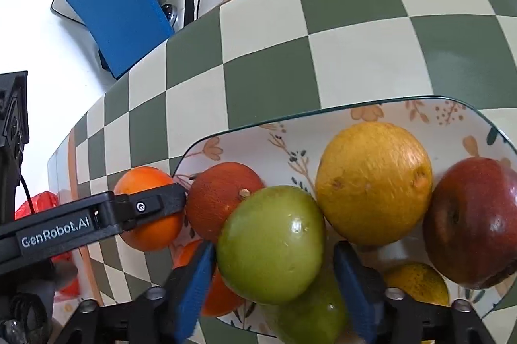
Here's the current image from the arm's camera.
Suppose the orange located at [155, 235] gets carried past the green apple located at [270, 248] to its far side. Would it go left or right across the image?
=> right
Which side of the green apple, left or right as the camera sees it, would you poke so that it slides farther from the orange located at [155, 235]?
=> left
